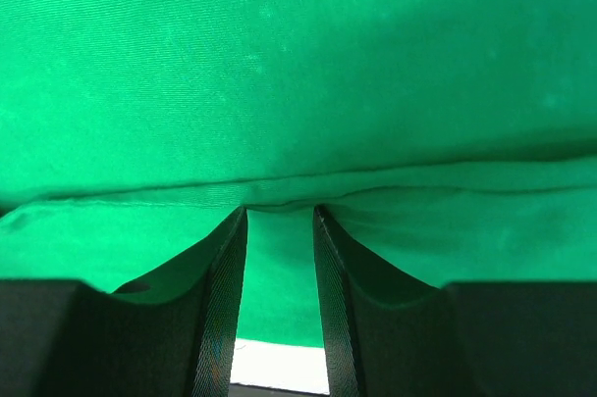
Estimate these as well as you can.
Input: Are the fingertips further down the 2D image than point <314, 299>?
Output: no
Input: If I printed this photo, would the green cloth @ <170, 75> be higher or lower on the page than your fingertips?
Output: higher
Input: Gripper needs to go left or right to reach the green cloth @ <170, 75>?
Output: left
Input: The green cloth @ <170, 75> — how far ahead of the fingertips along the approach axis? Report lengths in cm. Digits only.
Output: 2.8
